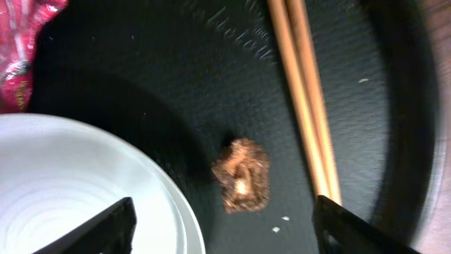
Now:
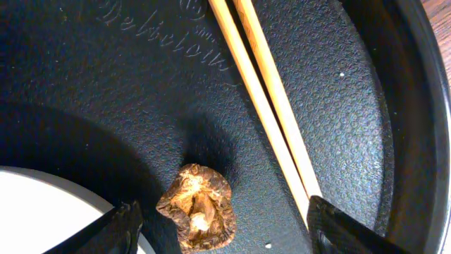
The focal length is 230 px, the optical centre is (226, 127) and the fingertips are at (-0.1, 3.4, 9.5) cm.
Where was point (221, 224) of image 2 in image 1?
[254, 191]
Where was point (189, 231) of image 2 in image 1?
[234, 192]
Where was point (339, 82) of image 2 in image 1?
[360, 85]
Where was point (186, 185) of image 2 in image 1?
[235, 154]
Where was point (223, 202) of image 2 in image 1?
[261, 172]
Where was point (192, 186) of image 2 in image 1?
[238, 155]
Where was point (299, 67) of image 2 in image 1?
[332, 70]
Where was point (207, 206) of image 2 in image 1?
[247, 174]
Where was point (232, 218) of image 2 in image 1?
[267, 186]
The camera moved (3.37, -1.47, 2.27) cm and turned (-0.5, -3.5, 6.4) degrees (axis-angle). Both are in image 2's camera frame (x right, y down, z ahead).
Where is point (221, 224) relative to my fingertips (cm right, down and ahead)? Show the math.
Same point in image 1: (254, 191)
Lens distortion: small
With the camera's turn undone = (254, 191) rotated by (0.5, 3.5, -6.4) degrees = (275, 185)
Parallax in x = 275 - 221 = 54 px
Pixels from centre = 275 - 226 = 49 px
Depth = (focal length × move right - pixels from centre × move ahead) / parallax = (230 × 3.37 - 49 × 2.27) / 54 = (775.1 - 111.23) / 54 = 663.87 / 54 = 12.3 cm
Right of the camera = (x - centre x) × depth / focal length = (221 - 226) × 12.3 / 230 = -0.3 cm
Down from the camera = (y - centre y) × depth / focal length = (224 - 127) × 12.3 / 230 = 5.2 cm
Offset = (right, down, depth) - fingertips = (-0.3, 5.2, 12.3) - (-0.1, 3.4, 9.5) = (-0.2, 1.8, 2.8) cm
If I closed now, would that point be between the fingertips? no
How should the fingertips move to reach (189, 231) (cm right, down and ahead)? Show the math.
Same point in image 1: (234, 192)
Lens distortion: small
With the camera's turn undone = (234, 192) rotated by (0.5, 3.5, -6.4) degrees = (255, 188)
Parallax in x = 255 - 189 = 66 px
Pixels from centre = 255 - 226 = 29 px
Depth = (focal length × move right - pixels from centre × move ahead) / parallax = (230 × 3.37 - 29 × 2.27) / 66 = (775.1 - 65.83) / 66 = 709.27 / 66 = 10.7 cm
Right of the camera = (x - centre x) × depth / focal length = (189 - 226) × 10.7 / 230 = -1.7 cm
Down from the camera = (y - centre y) × depth / focal length = (231 - 127) × 10.7 / 230 = 4.8 cm
Offset = (right, down, depth) - fingertips = (-1.7, 4.8, 10.7) - (-0.1, 3.4, 9.5) = (-1.6, 1.4, 1.2) cm
If I closed now, would that point be between the fingertips? no
